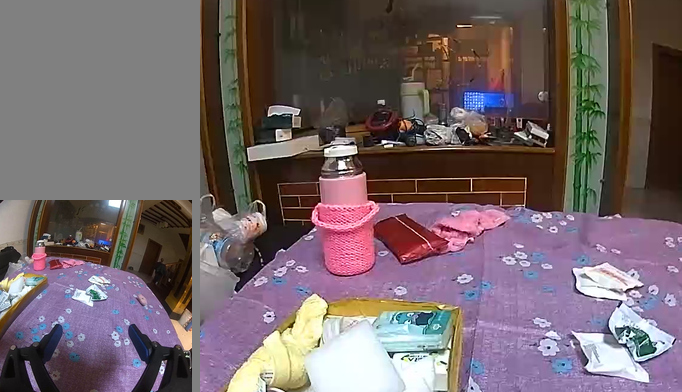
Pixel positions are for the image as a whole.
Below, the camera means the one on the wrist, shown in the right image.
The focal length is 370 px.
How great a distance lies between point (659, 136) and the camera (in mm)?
4258

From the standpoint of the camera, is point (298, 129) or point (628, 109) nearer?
point (628, 109)

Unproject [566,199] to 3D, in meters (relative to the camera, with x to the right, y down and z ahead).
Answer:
(0.522, -0.004, 1.497)

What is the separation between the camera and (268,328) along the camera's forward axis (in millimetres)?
383

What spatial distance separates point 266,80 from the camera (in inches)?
57.73

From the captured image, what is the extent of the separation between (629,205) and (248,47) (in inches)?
146.10

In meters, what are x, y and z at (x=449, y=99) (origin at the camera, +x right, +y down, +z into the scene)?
(0.035, -0.393, 1.472)

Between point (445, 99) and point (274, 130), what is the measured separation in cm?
68.5

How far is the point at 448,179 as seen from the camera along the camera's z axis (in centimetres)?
133.1

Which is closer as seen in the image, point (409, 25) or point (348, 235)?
point (348, 235)

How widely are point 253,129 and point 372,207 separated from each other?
3.750 feet

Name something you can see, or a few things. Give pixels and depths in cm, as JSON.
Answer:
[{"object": "teal tissue pack", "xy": [416, 328], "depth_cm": 31.8}, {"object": "white foam block", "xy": [353, 371], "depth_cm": 25.8}, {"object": "yellow cloth", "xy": [292, 352], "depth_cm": 28.0}]

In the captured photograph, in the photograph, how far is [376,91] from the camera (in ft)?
4.924

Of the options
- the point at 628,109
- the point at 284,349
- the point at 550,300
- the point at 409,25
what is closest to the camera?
the point at 284,349

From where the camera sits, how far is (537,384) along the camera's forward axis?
0.984 feet

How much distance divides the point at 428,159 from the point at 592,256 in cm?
82.5

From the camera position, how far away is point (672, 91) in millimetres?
4115

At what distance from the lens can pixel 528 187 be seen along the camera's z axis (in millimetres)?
1343
